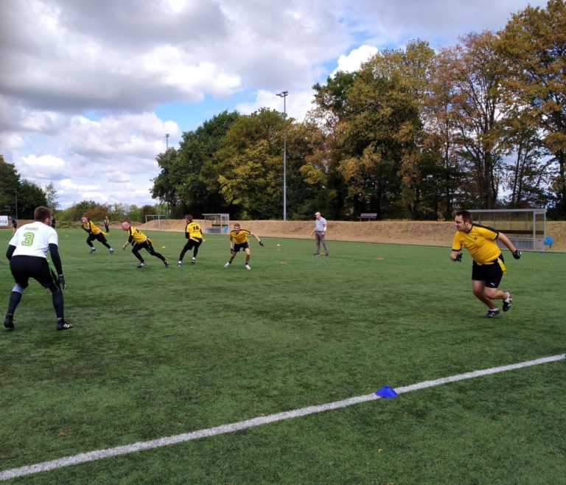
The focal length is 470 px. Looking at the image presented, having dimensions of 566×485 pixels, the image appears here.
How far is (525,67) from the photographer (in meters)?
32.0

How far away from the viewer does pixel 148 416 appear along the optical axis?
3.92 meters

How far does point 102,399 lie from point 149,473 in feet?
4.84

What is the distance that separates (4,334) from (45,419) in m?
3.45

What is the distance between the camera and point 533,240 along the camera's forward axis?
83.5 ft

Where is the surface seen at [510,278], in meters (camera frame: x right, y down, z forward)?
(6.36, 1.00, 13.08)

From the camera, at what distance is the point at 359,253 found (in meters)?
23.0

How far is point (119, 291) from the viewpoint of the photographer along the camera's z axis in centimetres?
1062

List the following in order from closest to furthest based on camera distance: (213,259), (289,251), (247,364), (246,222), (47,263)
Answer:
(247,364) < (47,263) < (213,259) < (289,251) < (246,222)

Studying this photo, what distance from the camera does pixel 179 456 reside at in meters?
3.26

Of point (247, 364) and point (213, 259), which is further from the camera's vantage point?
point (213, 259)

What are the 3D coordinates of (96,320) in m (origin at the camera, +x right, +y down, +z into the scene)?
(-3.05, 1.27, 7.64)

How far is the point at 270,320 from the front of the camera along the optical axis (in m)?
7.68

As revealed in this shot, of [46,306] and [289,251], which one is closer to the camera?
[46,306]

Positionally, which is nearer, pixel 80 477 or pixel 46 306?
pixel 80 477

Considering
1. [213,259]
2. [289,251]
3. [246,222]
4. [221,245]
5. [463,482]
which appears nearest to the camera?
[463,482]

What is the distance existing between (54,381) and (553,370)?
17.4ft

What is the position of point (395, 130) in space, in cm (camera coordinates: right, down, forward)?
(999, -999, 4156)

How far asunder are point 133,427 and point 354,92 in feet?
140

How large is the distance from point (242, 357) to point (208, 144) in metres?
68.6

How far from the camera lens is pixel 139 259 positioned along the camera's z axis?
1617cm

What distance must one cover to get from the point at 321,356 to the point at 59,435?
301 centimetres

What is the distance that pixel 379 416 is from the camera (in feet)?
12.9
